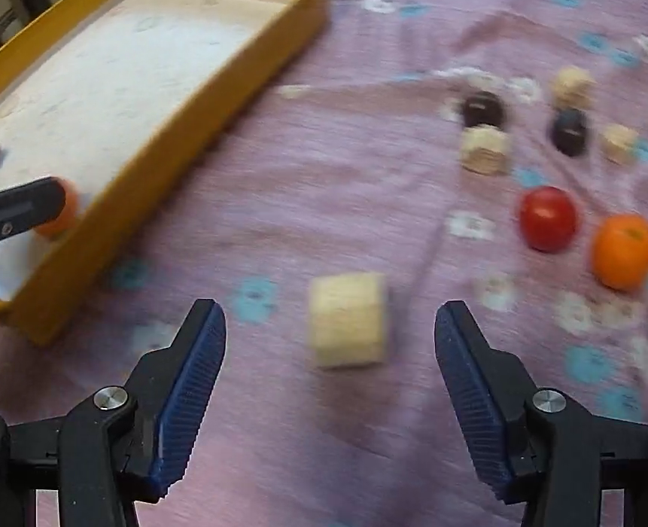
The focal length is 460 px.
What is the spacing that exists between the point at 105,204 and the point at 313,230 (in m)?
0.10

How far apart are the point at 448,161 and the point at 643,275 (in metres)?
0.12

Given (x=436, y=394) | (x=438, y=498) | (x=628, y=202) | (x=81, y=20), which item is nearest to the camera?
(x=438, y=498)

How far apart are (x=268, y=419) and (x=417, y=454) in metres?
0.06

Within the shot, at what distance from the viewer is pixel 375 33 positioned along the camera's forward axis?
0.992ft

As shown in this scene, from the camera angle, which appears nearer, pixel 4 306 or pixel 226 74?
pixel 4 306

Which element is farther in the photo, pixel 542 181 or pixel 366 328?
pixel 542 181

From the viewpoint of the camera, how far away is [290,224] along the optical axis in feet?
0.75

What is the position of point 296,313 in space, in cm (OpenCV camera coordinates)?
(-1.2, 2.2, 20.5)

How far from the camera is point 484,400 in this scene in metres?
0.09

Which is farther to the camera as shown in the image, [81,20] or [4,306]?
[81,20]

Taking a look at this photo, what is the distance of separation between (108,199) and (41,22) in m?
0.25

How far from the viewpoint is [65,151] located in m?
0.28

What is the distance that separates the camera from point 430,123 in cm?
25.1

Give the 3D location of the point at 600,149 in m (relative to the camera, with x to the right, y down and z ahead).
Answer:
(0.158, -0.059, 0.224)

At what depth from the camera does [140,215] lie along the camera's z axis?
9.09 inches

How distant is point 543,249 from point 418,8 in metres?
0.22

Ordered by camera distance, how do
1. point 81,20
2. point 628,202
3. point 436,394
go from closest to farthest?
point 436,394, point 628,202, point 81,20

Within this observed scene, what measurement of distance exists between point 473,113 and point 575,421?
0.20m

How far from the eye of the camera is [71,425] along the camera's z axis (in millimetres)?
72

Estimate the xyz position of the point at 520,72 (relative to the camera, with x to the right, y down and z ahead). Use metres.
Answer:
(0.128, -0.119, 0.261)

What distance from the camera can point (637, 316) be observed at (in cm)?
17.3

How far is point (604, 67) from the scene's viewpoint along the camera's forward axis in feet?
0.84
